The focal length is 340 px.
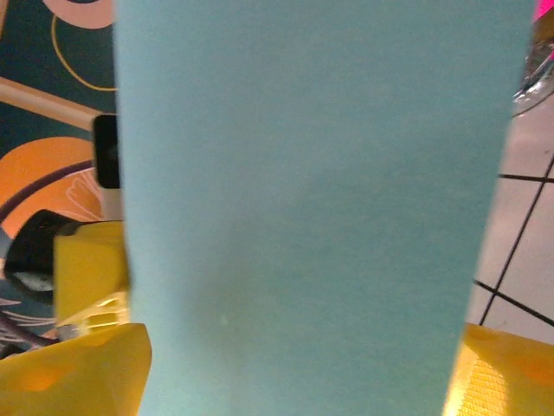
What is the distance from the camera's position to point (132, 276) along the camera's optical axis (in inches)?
4.63

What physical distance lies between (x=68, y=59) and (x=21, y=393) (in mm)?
698

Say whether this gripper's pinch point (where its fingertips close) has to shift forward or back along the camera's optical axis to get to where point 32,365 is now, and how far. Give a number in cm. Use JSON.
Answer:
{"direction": "back", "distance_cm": 2.2}

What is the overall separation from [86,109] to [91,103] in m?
0.01

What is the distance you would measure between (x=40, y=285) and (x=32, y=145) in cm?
49.6

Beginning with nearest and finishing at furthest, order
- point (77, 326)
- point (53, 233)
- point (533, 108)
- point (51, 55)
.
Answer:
point (77, 326) → point (53, 233) → point (533, 108) → point (51, 55)

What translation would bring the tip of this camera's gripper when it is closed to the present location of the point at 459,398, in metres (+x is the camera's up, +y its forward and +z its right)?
(-0.007, -0.017, 0.039)

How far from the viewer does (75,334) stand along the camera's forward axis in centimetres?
13.5

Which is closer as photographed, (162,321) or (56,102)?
(162,321)

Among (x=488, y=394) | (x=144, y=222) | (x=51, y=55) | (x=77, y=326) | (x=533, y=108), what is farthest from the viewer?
(x=51, y=55)

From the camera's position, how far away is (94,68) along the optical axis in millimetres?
625

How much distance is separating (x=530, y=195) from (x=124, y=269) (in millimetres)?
315

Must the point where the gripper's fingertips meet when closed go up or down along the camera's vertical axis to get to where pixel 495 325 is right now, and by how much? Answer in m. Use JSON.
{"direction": "down", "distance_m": 0.059}

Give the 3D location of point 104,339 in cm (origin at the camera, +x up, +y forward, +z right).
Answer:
(-3.0, 8.0, -4.1)

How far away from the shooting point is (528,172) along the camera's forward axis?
0.29 metres

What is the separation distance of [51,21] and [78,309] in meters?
0.66

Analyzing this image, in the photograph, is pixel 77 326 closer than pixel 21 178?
Yes

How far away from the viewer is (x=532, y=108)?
31.0 cm

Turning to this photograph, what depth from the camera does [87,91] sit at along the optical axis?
0.63 m

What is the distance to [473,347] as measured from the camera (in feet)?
0.23

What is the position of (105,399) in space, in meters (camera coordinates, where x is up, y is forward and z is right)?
(-0.040, 0.073, -0.037)

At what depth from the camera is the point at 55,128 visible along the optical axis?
0.62m

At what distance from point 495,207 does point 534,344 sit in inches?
11.42

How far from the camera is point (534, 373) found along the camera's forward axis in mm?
68

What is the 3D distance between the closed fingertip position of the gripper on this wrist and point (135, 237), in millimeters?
58

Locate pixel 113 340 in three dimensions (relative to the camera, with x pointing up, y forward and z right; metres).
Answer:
(-0.030, 0.079, -0.038)

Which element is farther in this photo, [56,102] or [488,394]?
[56,102]
